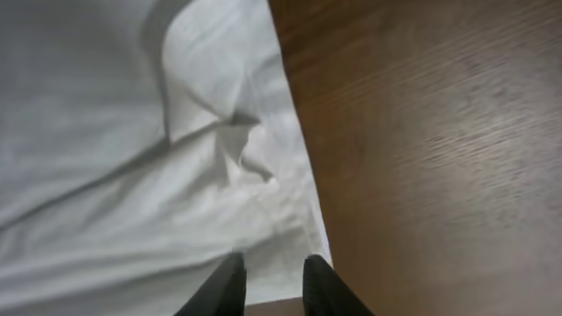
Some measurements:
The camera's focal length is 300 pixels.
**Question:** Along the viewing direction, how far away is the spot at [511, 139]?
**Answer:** 16.5cm.

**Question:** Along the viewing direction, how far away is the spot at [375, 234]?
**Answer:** 20.1cm.

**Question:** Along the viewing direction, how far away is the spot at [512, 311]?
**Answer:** 22.9cm.

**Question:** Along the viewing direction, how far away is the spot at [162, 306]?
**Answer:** 25.3cm.

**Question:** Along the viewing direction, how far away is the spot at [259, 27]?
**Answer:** 14.5cm.

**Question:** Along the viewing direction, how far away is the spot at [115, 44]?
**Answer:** 15.2cm.

